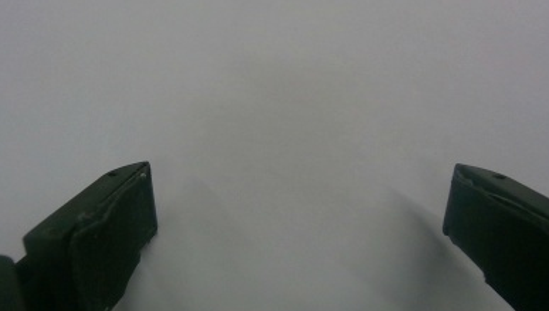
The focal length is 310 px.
### Depth estimate for pixel x=359, y=284, please.
0.096 meters

### Depth estimate for pixel x=152, y=244, please.
0.098 meters

### Depth estimate for pixel x=518, y=39, please.
0.155 meters

### Depth estimate for pixel x=30, y=149, please.
0.111 meters

